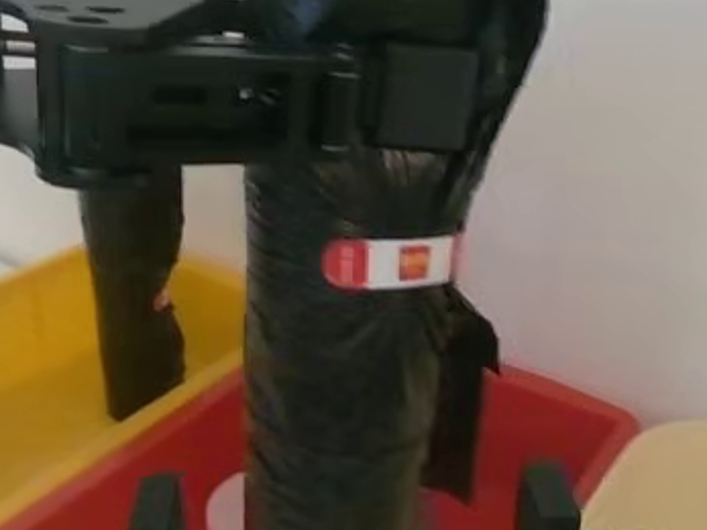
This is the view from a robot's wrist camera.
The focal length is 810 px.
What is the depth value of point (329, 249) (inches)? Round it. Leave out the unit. 6
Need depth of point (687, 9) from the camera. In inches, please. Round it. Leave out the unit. 13
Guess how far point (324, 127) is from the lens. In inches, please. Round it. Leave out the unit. 5
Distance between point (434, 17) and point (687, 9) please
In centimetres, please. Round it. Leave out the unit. 23
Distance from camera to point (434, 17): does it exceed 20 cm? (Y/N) N
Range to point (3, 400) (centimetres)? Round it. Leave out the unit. 48
